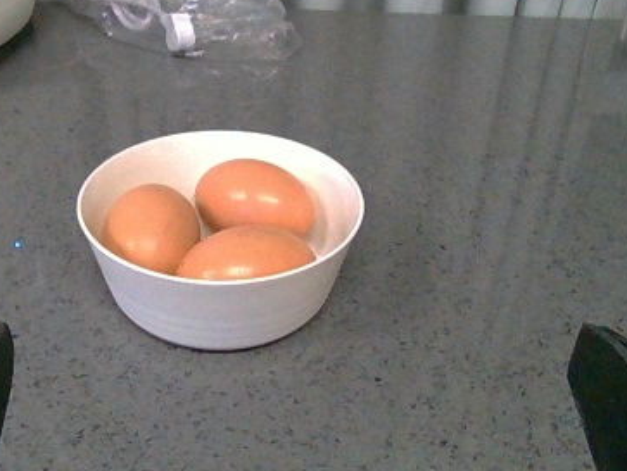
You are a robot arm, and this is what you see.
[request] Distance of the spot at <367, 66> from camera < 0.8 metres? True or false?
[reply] True
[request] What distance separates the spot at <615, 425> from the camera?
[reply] About 0.097 metres
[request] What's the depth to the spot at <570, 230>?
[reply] About 0.371 metres
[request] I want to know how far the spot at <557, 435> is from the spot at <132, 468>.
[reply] About 0.148 metres
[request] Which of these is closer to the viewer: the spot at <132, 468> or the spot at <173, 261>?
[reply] The spot at <132, 468>
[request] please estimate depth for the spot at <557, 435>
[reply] About 0.258 metres
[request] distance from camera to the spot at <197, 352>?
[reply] About 0.274 metres
